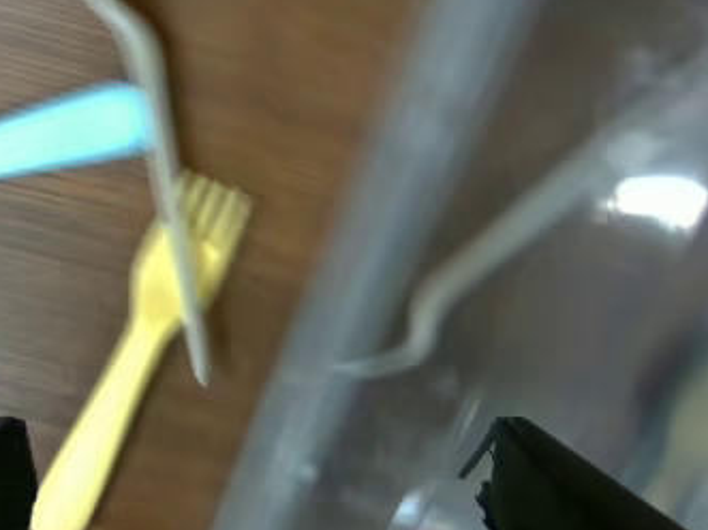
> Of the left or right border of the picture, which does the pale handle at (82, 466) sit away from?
right
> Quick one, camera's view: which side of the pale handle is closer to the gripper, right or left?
right
